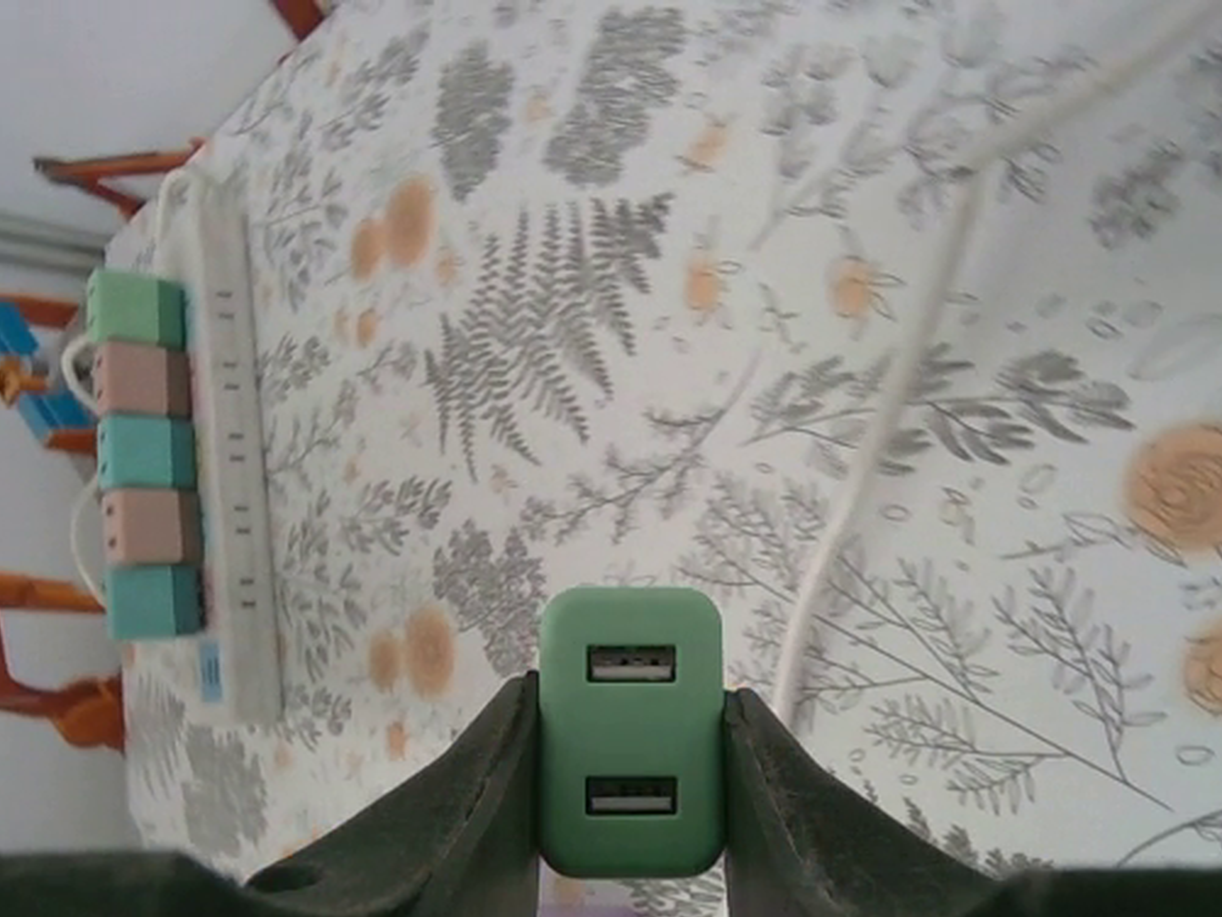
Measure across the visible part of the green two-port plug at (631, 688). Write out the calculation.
Physical size: about 3.9 cm
Edges: (631, 588), (631, 876)
Size in the image = 876 - 588 = 288 px
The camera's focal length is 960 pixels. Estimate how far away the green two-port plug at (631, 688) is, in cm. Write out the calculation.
Depth = focal length * physical size / size in the image = 960 * 3.9 / 288 = 13.0 cm
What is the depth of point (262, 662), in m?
0.545
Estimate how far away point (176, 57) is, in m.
0.564
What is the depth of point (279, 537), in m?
0.547
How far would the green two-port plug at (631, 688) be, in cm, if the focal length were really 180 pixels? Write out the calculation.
Depth = focal length * physical size / size in the image = 180 * 3.9 / 288 = 2.4 cm
